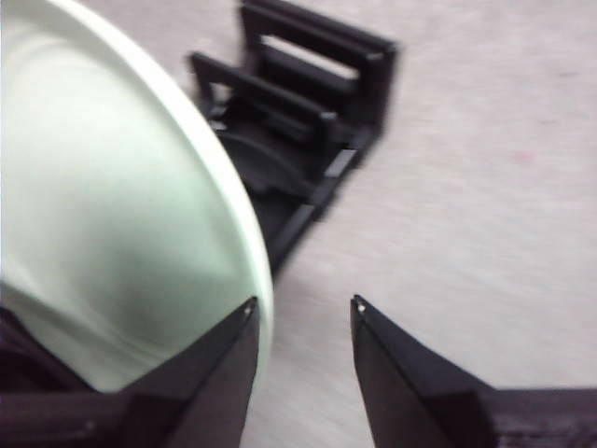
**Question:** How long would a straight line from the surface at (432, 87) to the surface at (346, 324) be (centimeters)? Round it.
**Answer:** Approximately 20 cm

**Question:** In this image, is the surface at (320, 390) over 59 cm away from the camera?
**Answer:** Nope

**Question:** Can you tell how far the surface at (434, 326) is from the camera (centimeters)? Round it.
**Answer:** Approximately 25 cm

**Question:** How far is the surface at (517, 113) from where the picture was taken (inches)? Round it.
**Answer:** Approximately 12 in

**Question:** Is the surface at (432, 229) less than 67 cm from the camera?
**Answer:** Yep

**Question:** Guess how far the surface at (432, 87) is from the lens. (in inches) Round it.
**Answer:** Approximately 13 in

